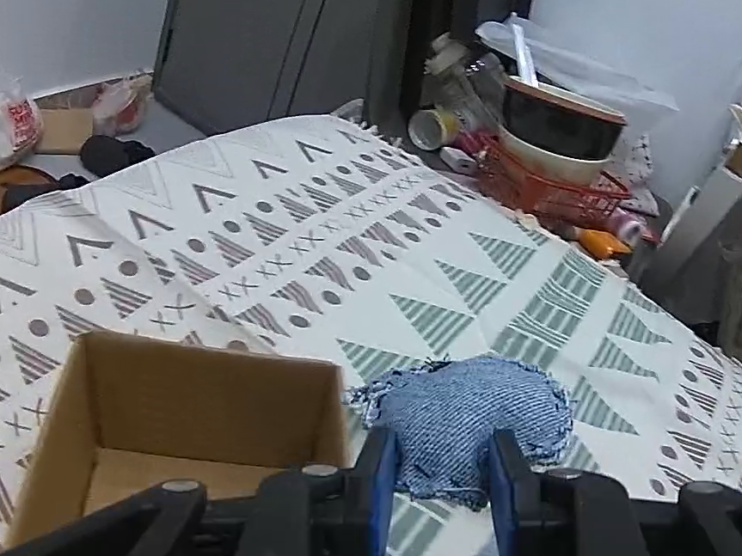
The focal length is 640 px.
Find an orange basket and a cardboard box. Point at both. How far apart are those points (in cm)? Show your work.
Orange basket: at (510, 181), depth ≈ 79.8 cm
Cardboard box: at (142, 414), depth ≈ 35.2 cm
Difference in the image plane ≈ 34.1 cm
Depth difference = 79.8 − 35.2 = 44.6 cm
Distance = √(difference in the image plane² + depth difference²) = √(34.1² + 44.6²) = 56.1 cm
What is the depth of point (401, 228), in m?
0.674
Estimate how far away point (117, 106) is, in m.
1.390
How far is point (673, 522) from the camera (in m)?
0.095
